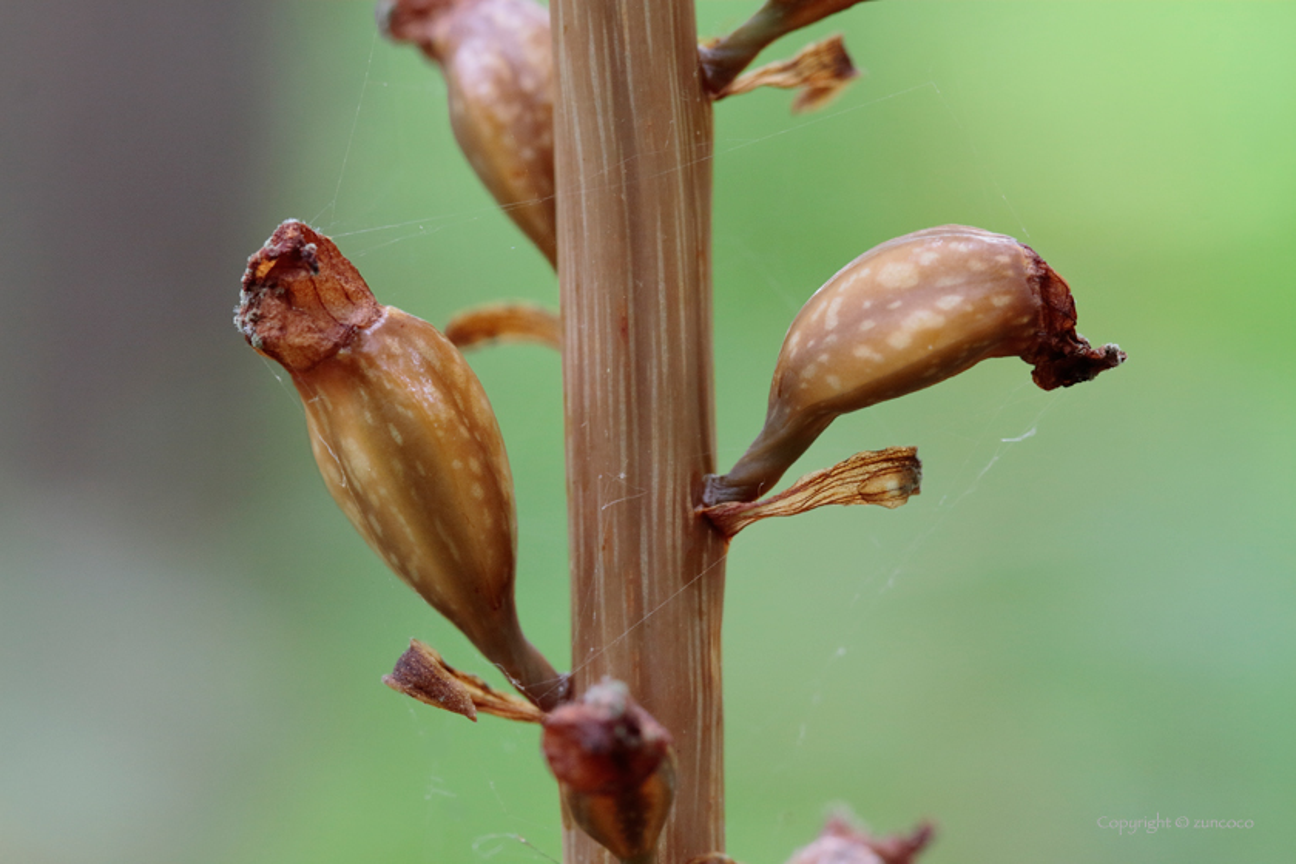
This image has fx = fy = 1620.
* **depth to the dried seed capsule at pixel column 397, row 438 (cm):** 5
